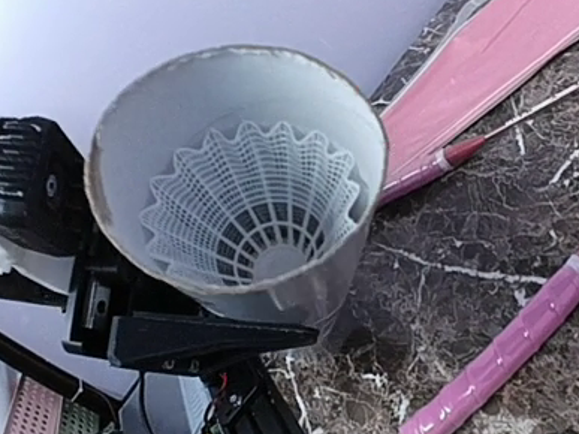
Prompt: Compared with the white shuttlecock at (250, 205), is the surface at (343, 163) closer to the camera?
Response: Yes

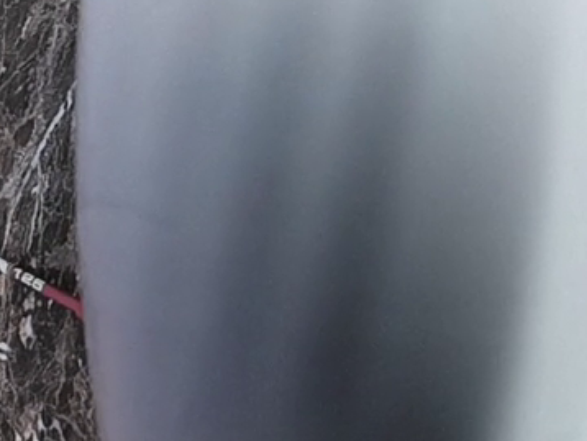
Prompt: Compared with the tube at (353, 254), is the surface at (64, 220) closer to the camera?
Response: No

